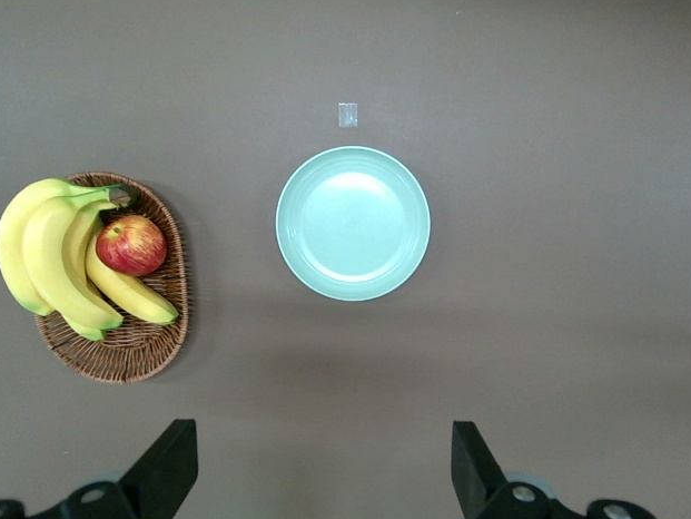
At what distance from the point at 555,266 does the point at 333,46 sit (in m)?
0.412

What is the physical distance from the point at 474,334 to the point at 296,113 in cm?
38.1

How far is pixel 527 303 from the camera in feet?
1.914

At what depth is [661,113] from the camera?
1.798 ft

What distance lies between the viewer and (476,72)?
549 mm

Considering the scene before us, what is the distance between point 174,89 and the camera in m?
0.564

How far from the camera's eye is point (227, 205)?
0.580 meters

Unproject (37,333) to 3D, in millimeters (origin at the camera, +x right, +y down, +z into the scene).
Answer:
(-436, 105, 611)

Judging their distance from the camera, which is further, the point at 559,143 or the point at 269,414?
the point at 269,414

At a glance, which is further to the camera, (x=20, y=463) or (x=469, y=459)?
(x=20, y=463)

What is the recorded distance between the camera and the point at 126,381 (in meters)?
0.586

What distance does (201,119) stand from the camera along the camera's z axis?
56.8 centimetres

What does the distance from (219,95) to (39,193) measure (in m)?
0.240

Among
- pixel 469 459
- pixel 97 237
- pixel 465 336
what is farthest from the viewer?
pixel 465 336

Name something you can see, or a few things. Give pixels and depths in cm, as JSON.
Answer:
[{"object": "brown wicker basket", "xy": [137, 356], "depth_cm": 59.7}, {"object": "pale mint-green plate", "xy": [354, 223], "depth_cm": 57.3}]

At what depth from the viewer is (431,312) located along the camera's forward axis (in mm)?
589

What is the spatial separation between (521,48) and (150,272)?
0.549 meters

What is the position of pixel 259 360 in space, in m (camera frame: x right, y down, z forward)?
(-0.120, 0.142, 0.605)
